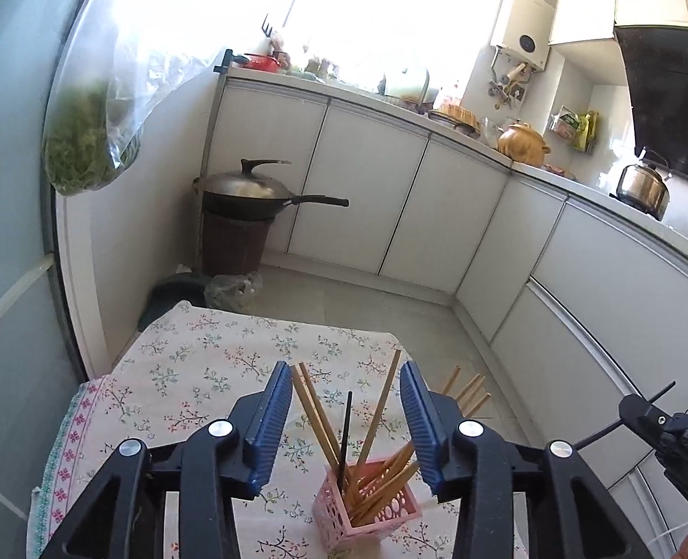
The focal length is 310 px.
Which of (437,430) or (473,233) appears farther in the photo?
(473,233)

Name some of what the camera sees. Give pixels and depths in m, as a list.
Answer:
- pink lattice holder [366,512]: 0.252 m
- floral tablecloth [207,363]: 0.437 m
- lidded wok [252,196]: 0.867 m

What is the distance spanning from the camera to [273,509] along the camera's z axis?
0.910 feet

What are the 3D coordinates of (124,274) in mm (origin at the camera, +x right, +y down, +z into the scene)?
(-550, -18, 638)

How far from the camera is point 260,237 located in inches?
39.81

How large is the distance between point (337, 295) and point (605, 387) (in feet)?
3.431

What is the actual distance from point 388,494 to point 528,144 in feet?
4.395

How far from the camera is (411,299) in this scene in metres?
1.461

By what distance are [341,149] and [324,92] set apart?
23.4cm

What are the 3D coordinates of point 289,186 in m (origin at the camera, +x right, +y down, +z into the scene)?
(-0.209, -0.361, 1.153)

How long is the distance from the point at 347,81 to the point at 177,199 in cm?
117.2

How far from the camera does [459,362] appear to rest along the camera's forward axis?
3.666ft

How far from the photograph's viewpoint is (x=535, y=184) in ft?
3.284

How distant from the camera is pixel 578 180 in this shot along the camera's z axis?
1.307 meters

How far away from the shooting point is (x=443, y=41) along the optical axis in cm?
139.0

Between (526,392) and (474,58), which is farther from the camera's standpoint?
(474,58)

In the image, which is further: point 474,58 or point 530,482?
point 474,58

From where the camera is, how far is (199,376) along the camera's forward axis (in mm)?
410
